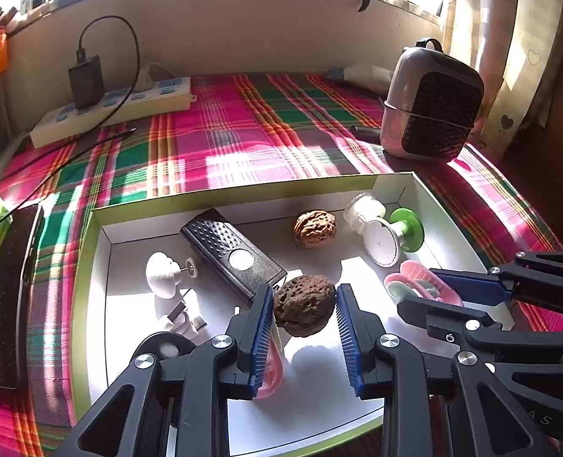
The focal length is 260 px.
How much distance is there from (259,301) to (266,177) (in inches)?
5.49

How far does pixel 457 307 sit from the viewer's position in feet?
0.340

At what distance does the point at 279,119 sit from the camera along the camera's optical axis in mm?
301

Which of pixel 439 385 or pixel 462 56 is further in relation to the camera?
pixel 462 56

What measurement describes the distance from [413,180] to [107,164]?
0.289 meters

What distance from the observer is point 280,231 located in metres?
0.181

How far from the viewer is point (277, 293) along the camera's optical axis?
11.4 cm

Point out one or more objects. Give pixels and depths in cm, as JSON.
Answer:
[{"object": "white power strip", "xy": [150, 102], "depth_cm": 27.3}, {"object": "green-and-white spool", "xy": [393, 234], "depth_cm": 15.0}, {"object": "dark walnut", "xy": [303, 311], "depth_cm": 10.4}, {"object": "lighter walnut", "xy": [315, 228], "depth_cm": 16.0}]

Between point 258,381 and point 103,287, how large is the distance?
0.400ft

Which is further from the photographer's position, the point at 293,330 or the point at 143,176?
the point at 143,176

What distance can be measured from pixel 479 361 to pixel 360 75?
1.550 feet

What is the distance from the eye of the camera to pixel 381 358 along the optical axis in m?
0.071

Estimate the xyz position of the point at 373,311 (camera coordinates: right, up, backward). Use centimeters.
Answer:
(5.6, -5.2, -15.0)

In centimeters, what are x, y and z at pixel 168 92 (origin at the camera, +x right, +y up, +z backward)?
(-14.9, 17.2, -28.1)

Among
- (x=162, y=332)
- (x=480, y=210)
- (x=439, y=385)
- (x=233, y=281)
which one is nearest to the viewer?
(x=439, y=385)

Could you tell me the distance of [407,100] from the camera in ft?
0.705

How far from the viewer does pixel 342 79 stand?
410 millimetres

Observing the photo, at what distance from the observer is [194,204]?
0.518 ft
